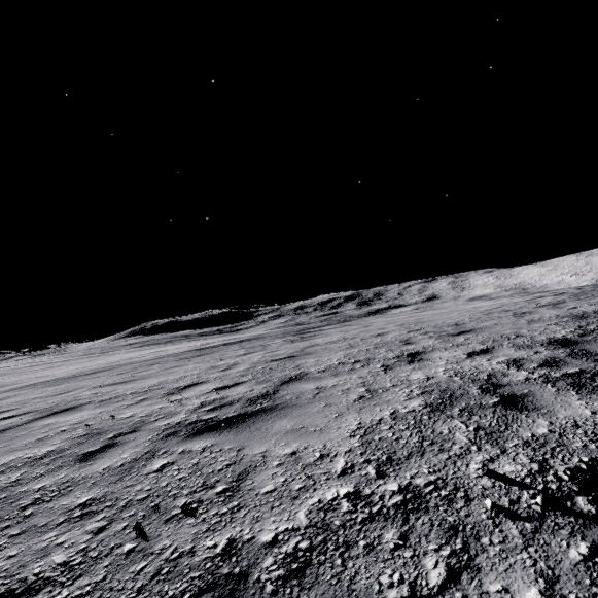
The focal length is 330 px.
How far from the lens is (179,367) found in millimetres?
9335

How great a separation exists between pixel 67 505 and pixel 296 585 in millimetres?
1997

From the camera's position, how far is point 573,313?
7695mm

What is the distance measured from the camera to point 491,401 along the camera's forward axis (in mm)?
3055

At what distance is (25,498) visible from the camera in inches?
103

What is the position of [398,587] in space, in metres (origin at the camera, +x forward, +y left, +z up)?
(1.34, -0.42, -1.21)

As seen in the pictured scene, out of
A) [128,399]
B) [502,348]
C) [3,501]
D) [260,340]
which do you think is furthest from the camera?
[260,340]

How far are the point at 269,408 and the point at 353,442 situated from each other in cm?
148

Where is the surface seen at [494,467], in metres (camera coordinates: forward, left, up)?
(2.05, -1.23, -1.07)

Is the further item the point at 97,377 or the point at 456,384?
the point at 97,377

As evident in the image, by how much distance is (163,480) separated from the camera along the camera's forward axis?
2.55 m

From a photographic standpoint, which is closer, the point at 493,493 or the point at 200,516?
the point at 493,493

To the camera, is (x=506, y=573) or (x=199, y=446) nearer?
(x=506, y=573)

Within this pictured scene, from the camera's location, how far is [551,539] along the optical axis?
4.77ft

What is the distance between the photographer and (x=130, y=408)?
16.7 ft

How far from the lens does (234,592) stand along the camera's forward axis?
1431mm

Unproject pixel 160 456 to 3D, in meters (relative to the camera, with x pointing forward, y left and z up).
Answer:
(3.01, 1.30, -1.49)

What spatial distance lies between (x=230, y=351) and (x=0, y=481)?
9206mm

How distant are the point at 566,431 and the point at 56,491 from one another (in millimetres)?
3978

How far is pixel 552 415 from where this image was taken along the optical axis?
2.61 metres

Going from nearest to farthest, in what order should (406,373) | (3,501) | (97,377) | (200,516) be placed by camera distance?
(200,516)
(3,501)
(406,373)
(97,377)

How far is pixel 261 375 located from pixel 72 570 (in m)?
4.42

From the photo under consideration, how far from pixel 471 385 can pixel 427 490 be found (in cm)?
201
